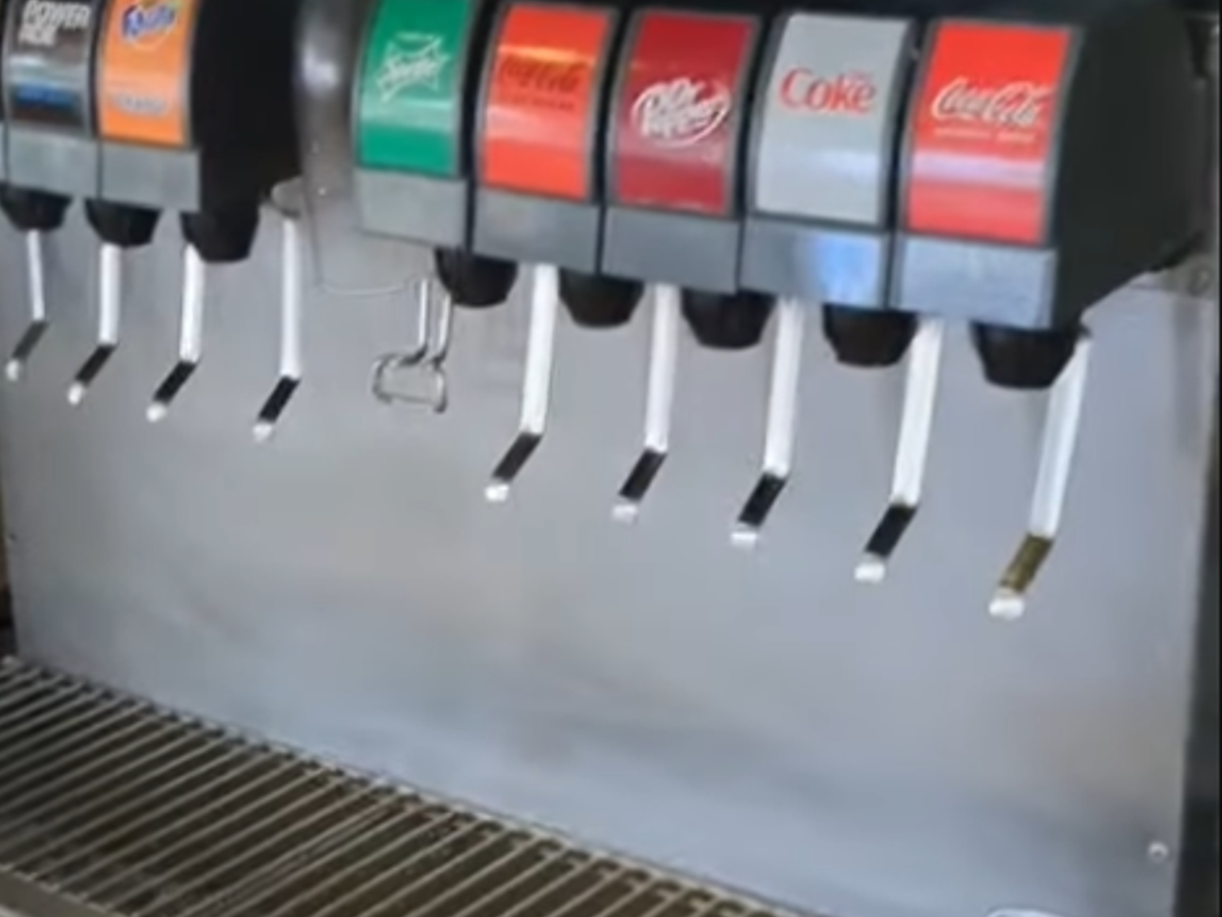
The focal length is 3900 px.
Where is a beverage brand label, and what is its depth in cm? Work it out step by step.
Position in the image: (986, 131)
Endpoints: (965, 238), (1009, 24)
Apparent span = sqrt((1009 - 965)^2 + (238 - 24)^2) = 218 px
Physical span: about 7.8 cm
Distance from the camera = focal length * physical span / apparent span = 3900 * 7.8 / 218 = 139.5 cm
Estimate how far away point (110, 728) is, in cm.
199.8
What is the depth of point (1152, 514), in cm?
155.0
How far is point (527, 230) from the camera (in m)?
1.521
